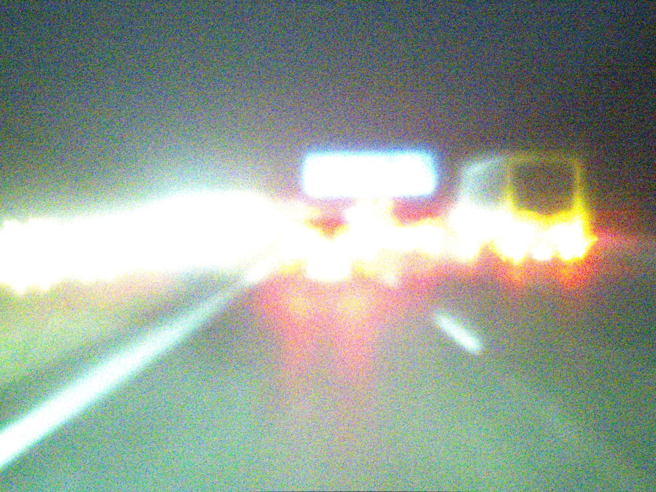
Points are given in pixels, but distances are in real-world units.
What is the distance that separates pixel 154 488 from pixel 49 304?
7.80m

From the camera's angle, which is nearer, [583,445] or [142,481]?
[142,481]

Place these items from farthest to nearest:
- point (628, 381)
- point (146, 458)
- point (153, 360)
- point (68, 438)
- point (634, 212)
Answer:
point (634, 212), point (153, 360), point (628, 381), point (68, 438), point (146, 458)

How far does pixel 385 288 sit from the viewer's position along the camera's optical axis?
28848mm

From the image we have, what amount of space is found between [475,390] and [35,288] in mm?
5031

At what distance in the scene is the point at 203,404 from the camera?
37.8ft

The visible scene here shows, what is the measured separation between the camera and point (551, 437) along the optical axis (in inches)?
394

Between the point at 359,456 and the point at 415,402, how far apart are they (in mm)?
2881

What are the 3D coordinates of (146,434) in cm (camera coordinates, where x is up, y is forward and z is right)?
(-135, 1015, -131)

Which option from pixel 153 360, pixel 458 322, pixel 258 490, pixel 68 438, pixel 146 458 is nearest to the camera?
pixel 258 490

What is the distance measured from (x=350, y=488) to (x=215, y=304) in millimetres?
17791

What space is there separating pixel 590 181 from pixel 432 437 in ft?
127

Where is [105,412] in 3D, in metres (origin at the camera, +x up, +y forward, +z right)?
(-1.33, 11.31, -1.79)

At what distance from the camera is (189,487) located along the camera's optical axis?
313 inches

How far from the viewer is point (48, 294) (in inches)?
615

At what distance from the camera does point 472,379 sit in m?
13.4

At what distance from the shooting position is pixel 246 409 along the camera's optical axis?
1137cm

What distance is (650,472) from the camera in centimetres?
868

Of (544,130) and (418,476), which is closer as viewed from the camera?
(418,476)

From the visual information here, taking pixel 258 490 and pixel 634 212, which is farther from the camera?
pixel 634 212

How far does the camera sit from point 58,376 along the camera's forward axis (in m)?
13.9

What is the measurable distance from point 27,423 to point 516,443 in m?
3.61

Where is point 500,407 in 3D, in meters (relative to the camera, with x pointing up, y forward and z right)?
(-1.33, 11.64, 1.43)
